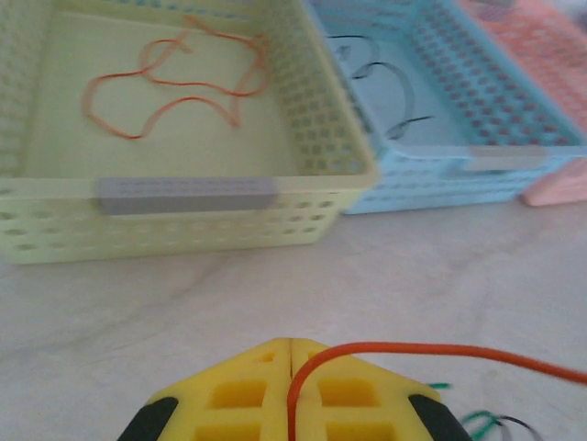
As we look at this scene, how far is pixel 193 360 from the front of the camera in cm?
19.9

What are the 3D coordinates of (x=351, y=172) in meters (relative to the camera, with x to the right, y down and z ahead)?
(0.039, -0.030, 0.221)

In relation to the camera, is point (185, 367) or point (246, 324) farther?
point (246, 324)

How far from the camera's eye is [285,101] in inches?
12.55

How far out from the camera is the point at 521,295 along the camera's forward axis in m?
0.291

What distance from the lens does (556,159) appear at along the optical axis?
289mm

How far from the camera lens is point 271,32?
0.351m

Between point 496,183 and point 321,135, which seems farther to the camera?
point 496,183

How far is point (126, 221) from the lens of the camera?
0.598ft

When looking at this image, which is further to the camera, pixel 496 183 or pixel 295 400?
pixel 496 183

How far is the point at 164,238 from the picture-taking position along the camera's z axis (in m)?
0.208

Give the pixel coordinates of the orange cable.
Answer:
[431, 348]

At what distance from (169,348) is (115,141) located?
16.0cm

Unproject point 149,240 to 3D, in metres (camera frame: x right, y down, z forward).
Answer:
(-0.079, 0.011, 0.206)

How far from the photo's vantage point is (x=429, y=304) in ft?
0.858

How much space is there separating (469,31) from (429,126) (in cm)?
11.0

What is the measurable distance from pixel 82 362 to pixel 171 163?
5.69 inches

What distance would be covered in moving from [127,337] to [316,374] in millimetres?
160
